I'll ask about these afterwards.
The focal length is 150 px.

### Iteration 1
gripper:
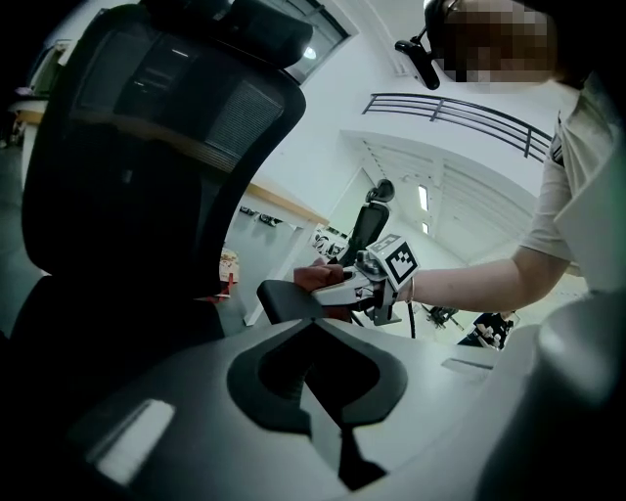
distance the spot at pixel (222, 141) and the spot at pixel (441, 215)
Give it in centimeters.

roughly 483 cm

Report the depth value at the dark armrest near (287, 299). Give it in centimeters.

roughly 20 cm

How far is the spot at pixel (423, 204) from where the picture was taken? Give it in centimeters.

roughly 314 cm


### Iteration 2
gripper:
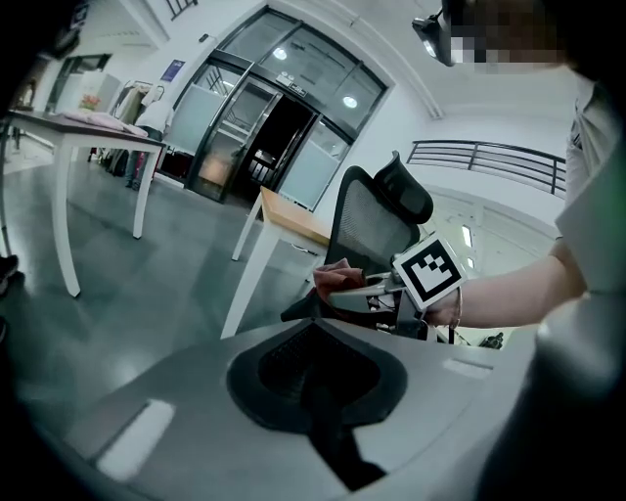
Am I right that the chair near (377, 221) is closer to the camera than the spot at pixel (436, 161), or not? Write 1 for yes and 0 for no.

1

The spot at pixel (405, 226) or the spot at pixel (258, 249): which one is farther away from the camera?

the spot at pixel (405, 226)

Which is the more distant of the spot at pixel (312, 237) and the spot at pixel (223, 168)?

the spot at pixel (223, 168)


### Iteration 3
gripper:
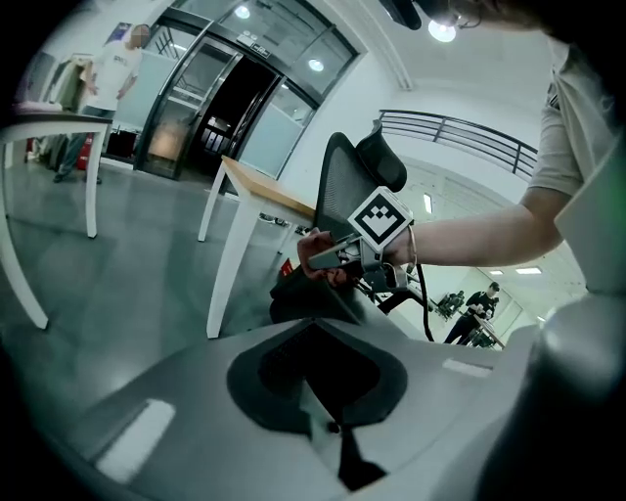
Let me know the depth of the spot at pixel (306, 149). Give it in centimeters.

roughly 252 cm


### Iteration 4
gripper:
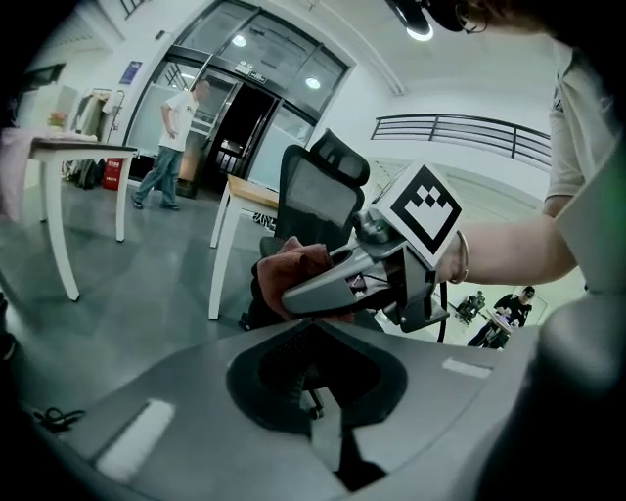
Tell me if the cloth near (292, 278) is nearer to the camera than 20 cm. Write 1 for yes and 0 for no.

1

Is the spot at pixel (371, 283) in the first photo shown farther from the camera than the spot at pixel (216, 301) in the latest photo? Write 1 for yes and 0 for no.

0

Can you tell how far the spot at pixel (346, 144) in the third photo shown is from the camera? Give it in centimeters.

roughly 38 cm

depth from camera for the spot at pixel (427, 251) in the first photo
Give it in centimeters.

roughly 469 cm

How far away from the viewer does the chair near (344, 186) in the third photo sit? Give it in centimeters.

roughly 44 cm

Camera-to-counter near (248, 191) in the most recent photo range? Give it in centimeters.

roughly 54 cm

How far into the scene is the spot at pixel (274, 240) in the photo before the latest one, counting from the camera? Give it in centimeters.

roughly 204 cm

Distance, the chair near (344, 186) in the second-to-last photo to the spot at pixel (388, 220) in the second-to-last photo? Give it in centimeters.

roughly 31 cm

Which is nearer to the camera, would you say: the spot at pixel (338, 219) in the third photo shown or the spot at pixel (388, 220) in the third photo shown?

the spot at pixel (388, 220) in the third photo shown

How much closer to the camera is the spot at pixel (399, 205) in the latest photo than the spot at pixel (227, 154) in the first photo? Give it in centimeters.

12 cm

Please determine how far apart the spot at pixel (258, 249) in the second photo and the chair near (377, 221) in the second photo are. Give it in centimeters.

roughly 40 cm

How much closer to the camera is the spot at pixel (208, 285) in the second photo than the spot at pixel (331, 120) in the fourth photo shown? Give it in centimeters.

161 cm

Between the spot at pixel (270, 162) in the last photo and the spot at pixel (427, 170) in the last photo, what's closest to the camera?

the spot at pixel (427, 170) in the last photo

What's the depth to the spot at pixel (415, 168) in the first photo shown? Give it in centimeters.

roughly 248 cm

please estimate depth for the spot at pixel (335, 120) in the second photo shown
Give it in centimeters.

roughly 238 cm

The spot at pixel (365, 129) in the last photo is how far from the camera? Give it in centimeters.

roughly 290 cm

